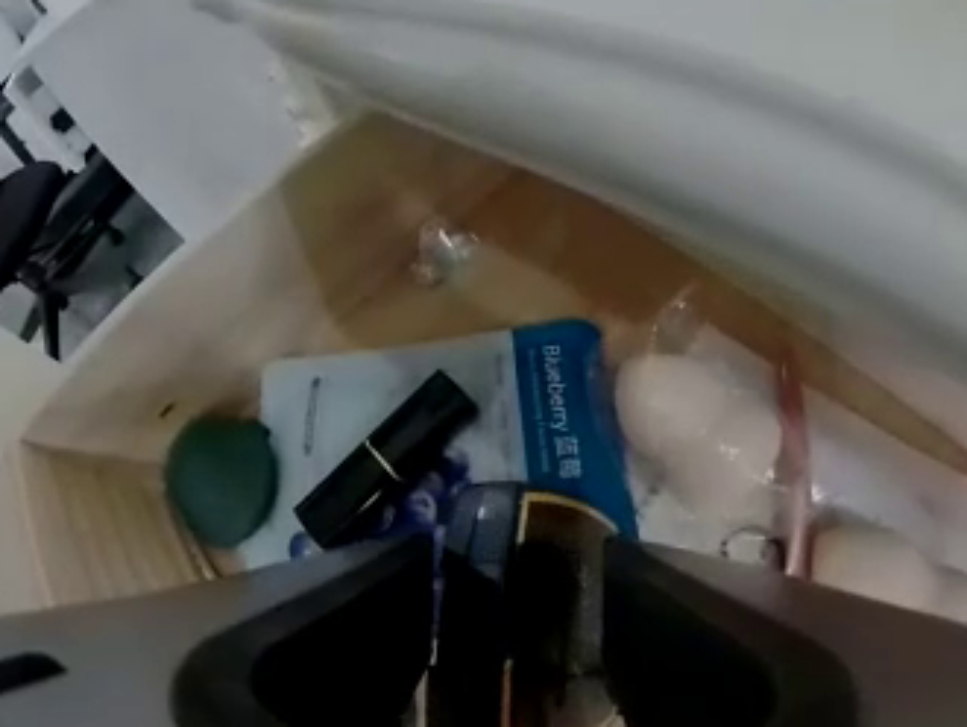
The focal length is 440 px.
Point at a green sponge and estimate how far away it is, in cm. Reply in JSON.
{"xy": [221, 473], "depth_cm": 15.2}
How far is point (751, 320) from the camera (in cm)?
16.8
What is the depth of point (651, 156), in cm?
6.3
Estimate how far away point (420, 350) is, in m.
0.176
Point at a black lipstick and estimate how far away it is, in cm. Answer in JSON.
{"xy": [382, 452], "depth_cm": 14.4}
